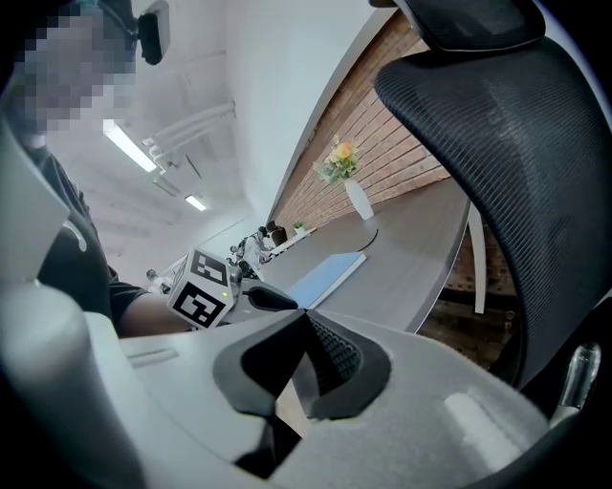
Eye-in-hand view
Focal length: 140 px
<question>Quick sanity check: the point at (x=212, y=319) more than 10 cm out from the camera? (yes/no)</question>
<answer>yes</answer>
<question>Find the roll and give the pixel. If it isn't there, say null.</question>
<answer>null</answer>
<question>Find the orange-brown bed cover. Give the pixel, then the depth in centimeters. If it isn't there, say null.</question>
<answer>null</answer>
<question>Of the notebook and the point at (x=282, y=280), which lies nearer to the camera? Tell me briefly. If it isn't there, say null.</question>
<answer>The notebook is closer.</answer>
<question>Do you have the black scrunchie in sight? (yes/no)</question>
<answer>no</answer>
